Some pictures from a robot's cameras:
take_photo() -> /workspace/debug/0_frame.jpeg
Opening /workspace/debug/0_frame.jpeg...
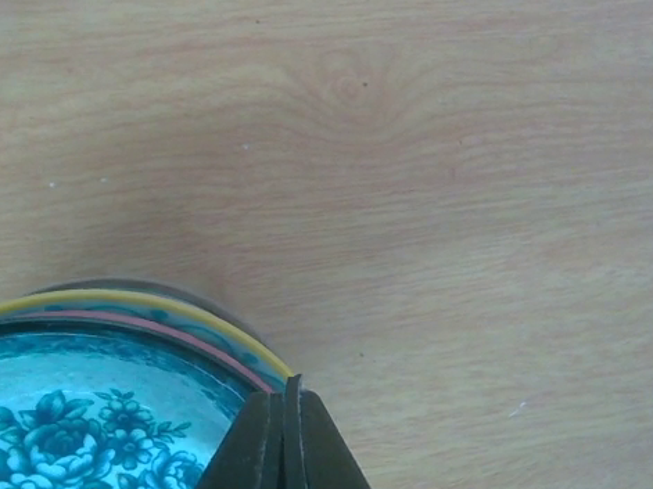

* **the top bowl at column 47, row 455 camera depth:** 12 cm
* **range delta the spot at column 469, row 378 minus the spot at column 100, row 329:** 14 cm
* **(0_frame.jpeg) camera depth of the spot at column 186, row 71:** 22 cm
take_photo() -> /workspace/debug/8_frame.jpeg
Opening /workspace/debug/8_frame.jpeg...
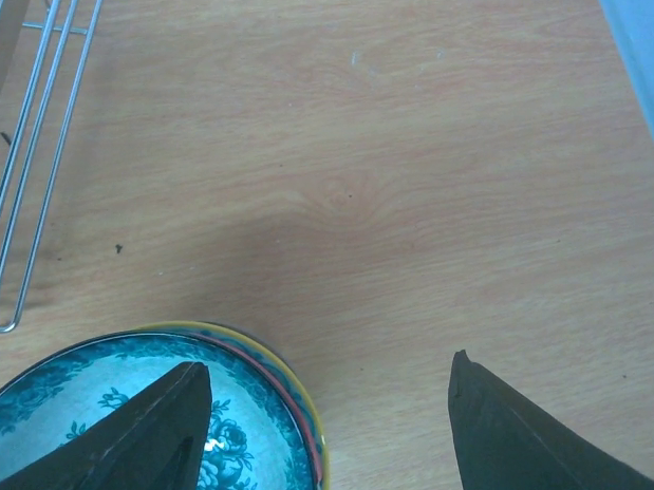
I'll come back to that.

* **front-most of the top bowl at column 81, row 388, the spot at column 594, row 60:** the top bowl at column 81, row 388
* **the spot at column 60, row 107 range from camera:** 28 cm
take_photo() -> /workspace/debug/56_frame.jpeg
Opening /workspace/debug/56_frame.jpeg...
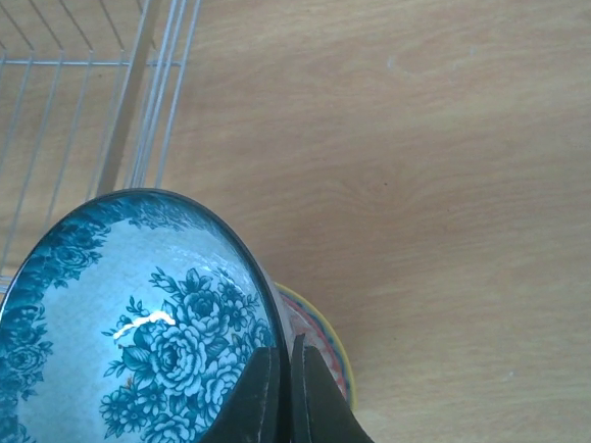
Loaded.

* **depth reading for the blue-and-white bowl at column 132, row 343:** 15 cm
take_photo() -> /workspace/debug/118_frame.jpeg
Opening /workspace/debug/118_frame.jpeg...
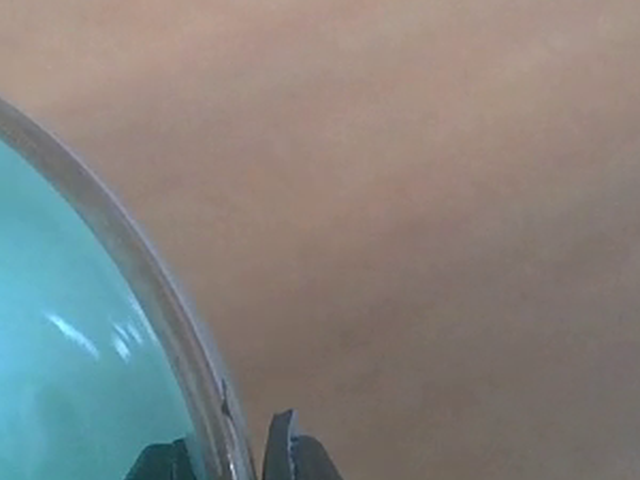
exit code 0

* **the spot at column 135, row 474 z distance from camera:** 8 cm
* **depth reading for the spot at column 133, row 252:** 8 cm
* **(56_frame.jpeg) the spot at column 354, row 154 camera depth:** 32 cm
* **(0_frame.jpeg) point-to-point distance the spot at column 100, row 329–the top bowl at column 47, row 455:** 4 cm
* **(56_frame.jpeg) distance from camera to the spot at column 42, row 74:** 38 cm
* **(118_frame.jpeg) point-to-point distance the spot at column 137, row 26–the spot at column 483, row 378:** 21 cm
